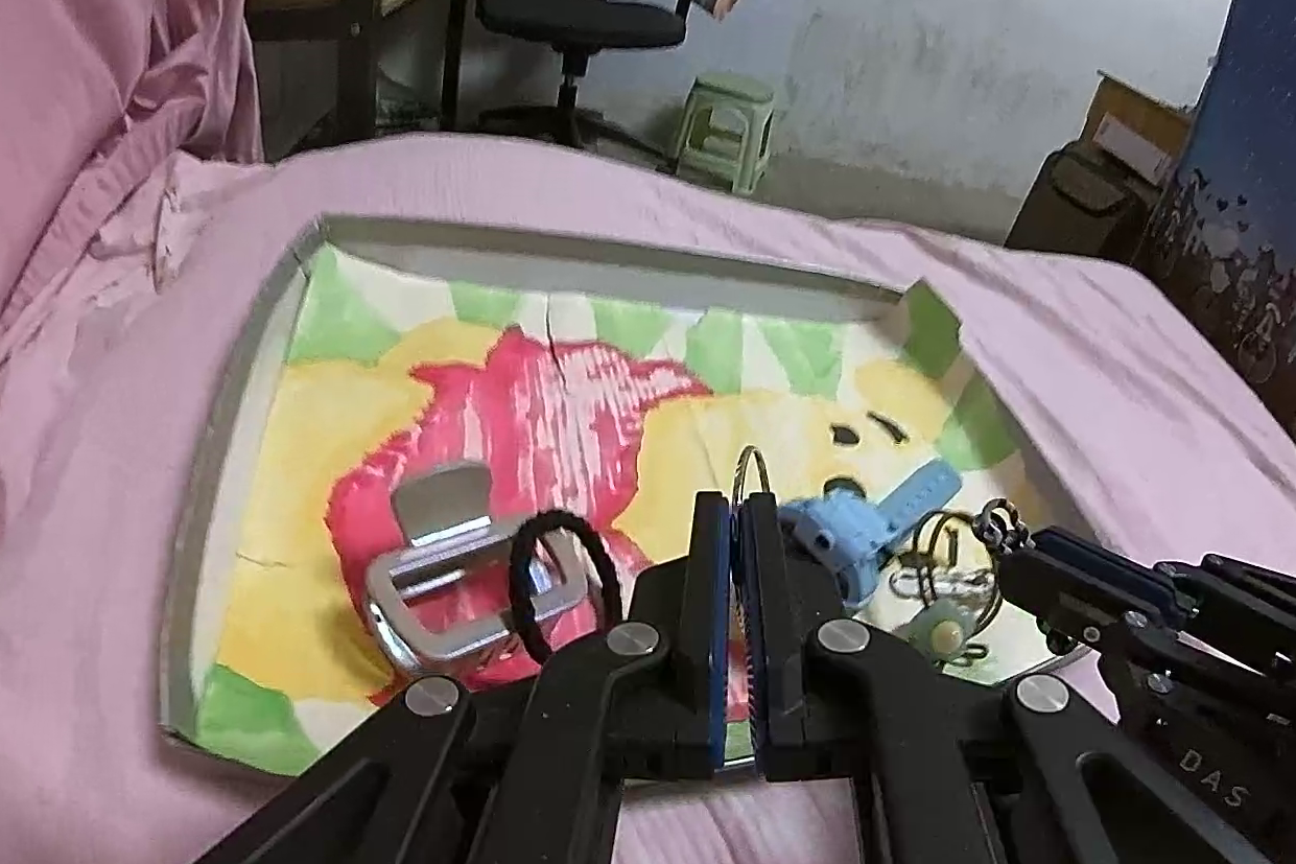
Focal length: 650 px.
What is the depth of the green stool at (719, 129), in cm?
193.6
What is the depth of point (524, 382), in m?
0.26
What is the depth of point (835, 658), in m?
0.07
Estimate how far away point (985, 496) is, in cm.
29.9
